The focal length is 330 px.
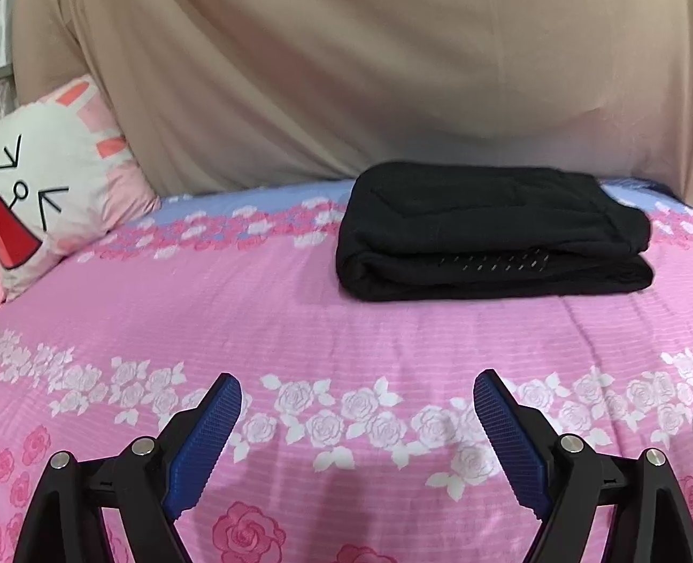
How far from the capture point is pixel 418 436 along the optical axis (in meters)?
0.158

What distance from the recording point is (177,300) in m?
0.287

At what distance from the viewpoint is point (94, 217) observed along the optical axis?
458 mm

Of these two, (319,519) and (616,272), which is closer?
(319,519)

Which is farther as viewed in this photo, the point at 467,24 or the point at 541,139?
the point at 541,139

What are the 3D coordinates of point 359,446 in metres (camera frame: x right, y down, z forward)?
(0.006, 0.086, 0.158)

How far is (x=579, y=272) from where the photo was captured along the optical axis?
0.225 m

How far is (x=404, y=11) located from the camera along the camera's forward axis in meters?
0.283

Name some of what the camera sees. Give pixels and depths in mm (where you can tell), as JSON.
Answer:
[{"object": "black pants", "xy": [491, 234], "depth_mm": 216}, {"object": "bed", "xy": [302, 315], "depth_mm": 251}, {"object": "beige sheet", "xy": [384, 63], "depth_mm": 340}, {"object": "cartoon rabbit pillow", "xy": [40, 186]}]

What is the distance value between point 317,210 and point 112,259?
316 millimetres

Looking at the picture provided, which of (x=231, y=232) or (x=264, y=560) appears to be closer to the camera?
(x=264, y=560)

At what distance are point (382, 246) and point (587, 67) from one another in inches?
15.29

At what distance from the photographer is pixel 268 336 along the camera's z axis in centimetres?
23.7

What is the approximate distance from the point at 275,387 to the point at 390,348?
7.9cm

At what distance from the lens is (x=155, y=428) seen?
172 millimetres

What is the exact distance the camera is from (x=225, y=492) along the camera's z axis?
13.9 cm

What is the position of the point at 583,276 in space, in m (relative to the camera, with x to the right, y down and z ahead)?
(0.199, -0.006, 0.225)

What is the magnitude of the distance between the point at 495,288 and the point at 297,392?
0.546 feet
